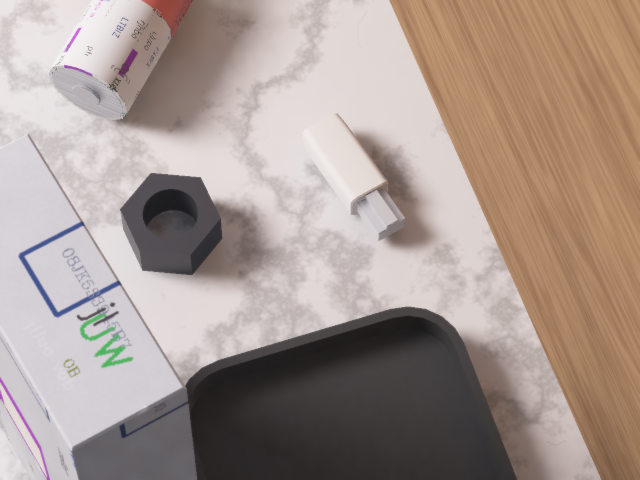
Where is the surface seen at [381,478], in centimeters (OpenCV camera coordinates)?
(2.2, 8.4, 81.3)

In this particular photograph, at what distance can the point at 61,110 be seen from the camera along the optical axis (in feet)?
2.892

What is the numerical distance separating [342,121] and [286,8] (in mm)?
63

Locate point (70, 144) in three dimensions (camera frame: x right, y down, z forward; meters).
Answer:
(-0.094, -0.036, 0.875)

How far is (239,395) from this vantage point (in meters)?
0.826

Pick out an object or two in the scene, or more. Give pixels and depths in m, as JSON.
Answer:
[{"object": "nut", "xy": [164, 199], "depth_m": 0.854}, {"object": "battery", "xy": [114, 53], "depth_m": 0.856}]

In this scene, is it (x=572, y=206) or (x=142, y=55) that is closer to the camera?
(x=572, y=206)

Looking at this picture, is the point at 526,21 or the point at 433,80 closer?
the point at 526,21

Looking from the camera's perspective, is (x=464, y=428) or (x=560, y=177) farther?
(x=464, y=428)

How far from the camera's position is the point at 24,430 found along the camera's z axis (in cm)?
74.6

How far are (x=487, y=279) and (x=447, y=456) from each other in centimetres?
7.3

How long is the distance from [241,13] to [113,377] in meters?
0.278

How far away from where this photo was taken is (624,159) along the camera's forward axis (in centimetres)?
67.3

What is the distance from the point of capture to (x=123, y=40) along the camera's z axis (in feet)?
2.817

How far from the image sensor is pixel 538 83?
73.6cm

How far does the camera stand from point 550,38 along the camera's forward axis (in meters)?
0.707

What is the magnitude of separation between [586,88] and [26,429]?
0.684 ft

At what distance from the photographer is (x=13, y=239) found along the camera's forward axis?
675mm
